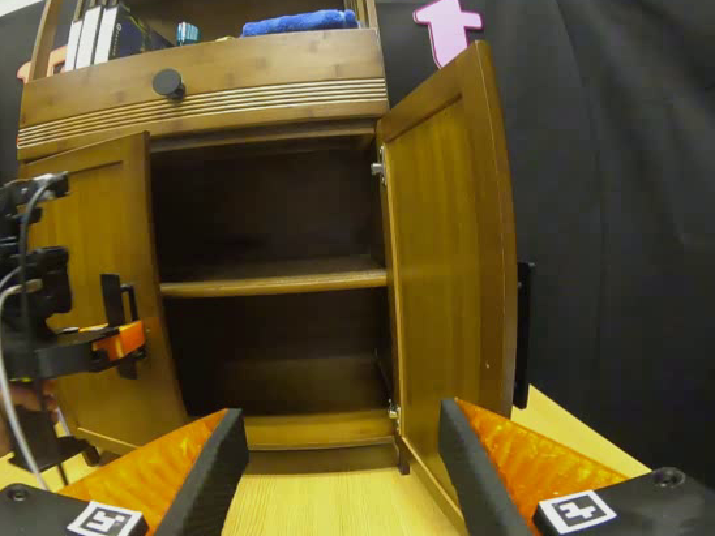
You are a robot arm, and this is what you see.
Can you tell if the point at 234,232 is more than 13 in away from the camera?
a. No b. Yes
b

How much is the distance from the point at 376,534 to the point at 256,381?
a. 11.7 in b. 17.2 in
b

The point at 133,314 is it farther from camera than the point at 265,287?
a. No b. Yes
a

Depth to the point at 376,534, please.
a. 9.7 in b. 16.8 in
b

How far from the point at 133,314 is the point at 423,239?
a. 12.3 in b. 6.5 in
a

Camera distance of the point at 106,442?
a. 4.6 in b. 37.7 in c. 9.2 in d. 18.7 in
d

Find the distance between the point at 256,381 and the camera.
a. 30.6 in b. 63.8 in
a

